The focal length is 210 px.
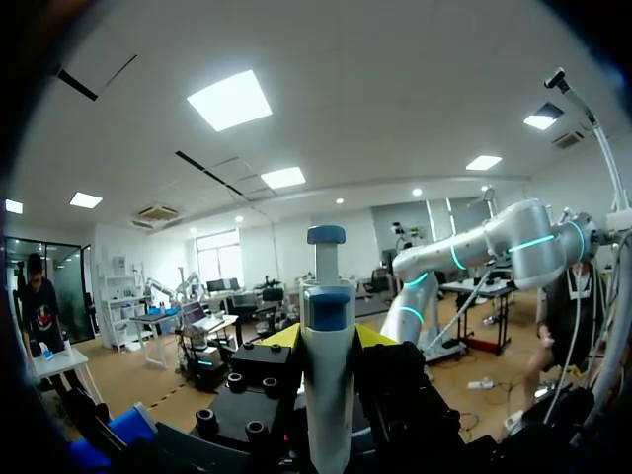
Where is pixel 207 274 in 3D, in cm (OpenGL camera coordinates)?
(-337.0, -75.5, -525.6)

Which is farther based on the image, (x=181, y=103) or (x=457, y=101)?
(x=457, y=101)

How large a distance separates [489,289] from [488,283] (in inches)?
9.96

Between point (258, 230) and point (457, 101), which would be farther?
point (258, 230)

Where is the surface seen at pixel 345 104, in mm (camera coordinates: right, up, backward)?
(177, 1372, -1665)

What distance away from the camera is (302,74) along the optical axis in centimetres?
121.8

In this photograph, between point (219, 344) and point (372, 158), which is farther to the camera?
point (372, 158)

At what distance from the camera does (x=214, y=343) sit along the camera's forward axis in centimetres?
243.6

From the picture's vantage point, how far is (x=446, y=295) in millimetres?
4463

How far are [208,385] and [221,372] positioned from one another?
1.160 feet

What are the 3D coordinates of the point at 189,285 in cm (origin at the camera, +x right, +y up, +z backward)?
(-224.9, -62.9, -286.5)

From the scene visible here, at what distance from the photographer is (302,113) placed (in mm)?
1723

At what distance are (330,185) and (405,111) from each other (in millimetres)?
2227

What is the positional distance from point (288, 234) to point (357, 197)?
77.23 inches

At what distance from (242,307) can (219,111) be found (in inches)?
185.08

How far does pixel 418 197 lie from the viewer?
5.04 m

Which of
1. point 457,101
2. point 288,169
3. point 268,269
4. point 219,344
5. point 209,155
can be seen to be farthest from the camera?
point 268,269

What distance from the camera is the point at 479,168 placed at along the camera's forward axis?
328.3cm

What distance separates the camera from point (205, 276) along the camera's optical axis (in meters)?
5.25

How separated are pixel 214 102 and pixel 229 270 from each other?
4737 millimetres

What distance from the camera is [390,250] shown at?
525.2 centimetres

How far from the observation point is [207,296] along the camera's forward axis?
5045mm

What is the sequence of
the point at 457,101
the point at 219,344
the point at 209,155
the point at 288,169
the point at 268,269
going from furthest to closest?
the point at 268,269, the point at 288,169, the point at 219,344, the point at 209,155, the point at 457,101
